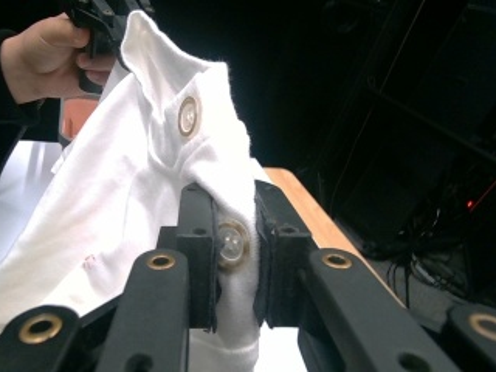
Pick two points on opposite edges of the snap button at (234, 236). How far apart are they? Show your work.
Physical size ~ 1.2 cm
Opposite edges: (234, 220), (234, 267)
Size in the image = 267 - 220 = 47 px
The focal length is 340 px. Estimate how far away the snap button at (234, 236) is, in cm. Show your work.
Distance = focal length * physical size / size in the image = 340 * 1.2 / 47 = 8.7 cm
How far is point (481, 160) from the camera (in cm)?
97.3
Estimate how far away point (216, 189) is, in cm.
9.4
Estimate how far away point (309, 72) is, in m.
1.390
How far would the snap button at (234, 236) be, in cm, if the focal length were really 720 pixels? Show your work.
Distance = focal length * physical size / size in the image = 720 * 1.2 / 47 = 18.4 cm
